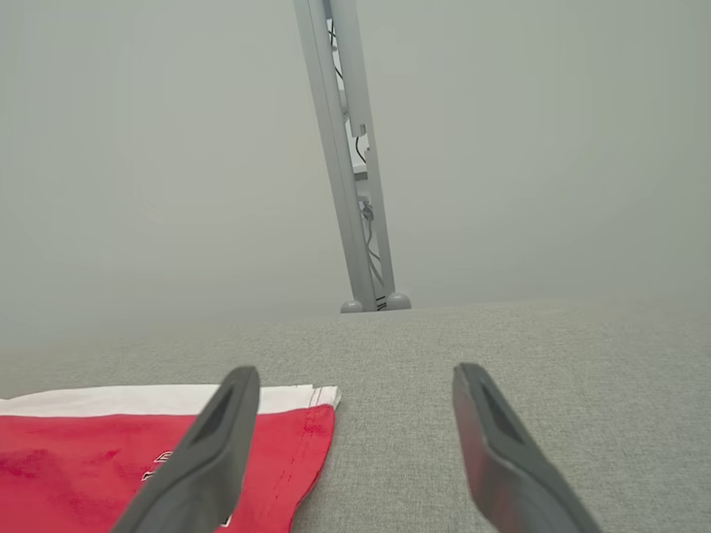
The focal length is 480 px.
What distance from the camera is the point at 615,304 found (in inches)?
15.68

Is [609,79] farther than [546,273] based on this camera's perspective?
No

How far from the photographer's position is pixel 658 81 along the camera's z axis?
630 mm

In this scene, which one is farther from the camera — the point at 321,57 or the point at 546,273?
the point at 546,273

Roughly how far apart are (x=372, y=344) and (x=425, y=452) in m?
0.136

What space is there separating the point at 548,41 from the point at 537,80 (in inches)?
1.83

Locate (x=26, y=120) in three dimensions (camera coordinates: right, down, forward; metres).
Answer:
(-0.507, -0.225, 0.742)

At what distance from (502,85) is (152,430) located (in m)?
0.596

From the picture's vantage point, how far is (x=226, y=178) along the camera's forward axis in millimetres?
751

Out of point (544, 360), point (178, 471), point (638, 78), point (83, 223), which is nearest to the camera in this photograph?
point (178, 471)

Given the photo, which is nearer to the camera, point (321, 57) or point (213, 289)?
point (321, 57)

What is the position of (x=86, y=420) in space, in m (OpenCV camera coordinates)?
(-0.177, 0.102, 0.307)

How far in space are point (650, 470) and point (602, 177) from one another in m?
0.550

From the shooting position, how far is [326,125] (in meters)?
0.708

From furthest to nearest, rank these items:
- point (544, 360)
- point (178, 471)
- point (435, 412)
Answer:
point (544, 360), point (435, 412), point (178, 471)

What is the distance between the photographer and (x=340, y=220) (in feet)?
2.512

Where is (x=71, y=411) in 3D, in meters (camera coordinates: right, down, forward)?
(-0.196, 0.100, 0.322)

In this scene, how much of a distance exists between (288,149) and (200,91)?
14.7 centimetres

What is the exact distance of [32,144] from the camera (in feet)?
2.484

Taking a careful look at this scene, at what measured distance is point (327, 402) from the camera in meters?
0.301

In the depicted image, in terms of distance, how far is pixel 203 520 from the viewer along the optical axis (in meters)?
0.073

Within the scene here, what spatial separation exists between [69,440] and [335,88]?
55.6 cm

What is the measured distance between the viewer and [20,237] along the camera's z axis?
82.7 centimetres
